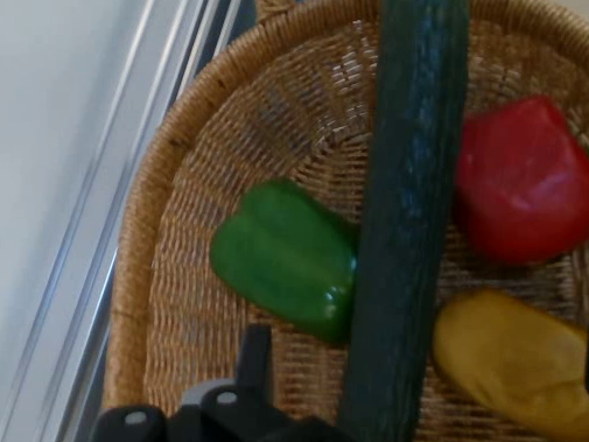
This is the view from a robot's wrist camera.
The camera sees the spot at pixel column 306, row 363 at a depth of 377mm.
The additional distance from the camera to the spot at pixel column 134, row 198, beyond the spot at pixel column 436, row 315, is 49mm.
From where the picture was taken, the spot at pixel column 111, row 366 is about 349mm away.
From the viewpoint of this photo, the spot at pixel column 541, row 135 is 307mm away.
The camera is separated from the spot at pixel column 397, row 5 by 275mm.
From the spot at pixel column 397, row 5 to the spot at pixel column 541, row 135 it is 88mm.
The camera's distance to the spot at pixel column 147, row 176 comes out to 373mm.
